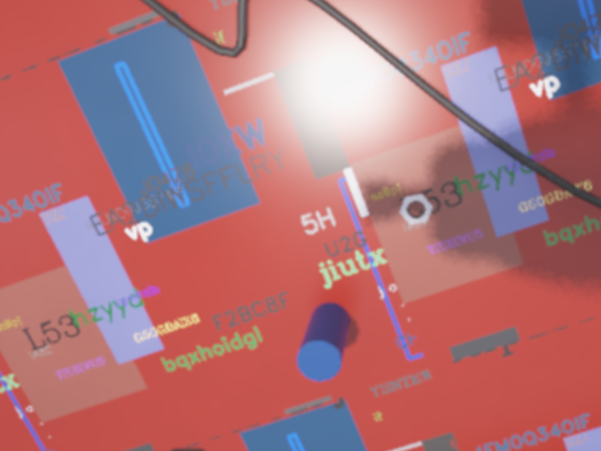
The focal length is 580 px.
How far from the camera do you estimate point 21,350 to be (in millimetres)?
469

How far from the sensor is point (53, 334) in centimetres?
46.1

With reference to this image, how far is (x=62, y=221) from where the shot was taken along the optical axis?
434 millimetres

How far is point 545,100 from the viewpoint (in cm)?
35.3

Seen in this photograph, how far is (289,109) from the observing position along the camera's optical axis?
384 mm

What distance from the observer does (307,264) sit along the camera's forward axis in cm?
41.2

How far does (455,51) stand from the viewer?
0.355 metres

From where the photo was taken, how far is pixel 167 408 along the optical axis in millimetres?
464

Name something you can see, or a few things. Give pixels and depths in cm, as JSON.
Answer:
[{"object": "nut", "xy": [416, 218], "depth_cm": 38.1}, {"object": "cylinder", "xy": [324, 343], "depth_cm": 36.1}]

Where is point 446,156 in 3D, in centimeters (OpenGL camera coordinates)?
(9.8, 4.6, -37.4)
